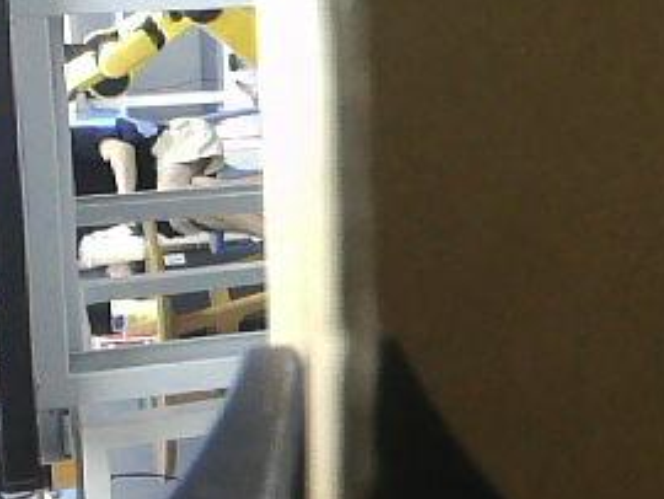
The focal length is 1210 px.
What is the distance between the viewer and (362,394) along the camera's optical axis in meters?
0.105

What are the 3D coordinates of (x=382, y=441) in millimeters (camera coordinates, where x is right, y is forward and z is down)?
(4, 98, 15)

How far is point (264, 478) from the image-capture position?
0.092m

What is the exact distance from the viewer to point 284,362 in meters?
0.114

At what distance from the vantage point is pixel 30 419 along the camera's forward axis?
183.6 centimetres

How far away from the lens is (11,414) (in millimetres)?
1827

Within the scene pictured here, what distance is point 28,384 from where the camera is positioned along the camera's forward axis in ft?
5.962

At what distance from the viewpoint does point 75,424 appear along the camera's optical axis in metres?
1.911

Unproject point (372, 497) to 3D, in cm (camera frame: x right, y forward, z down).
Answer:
(0.3, 9.2, 1.8)

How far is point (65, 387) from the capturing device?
6.173 feet

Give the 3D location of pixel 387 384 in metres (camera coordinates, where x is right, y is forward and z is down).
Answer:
(0.005, 0.107, 0.012)

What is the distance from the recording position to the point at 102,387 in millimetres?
1915
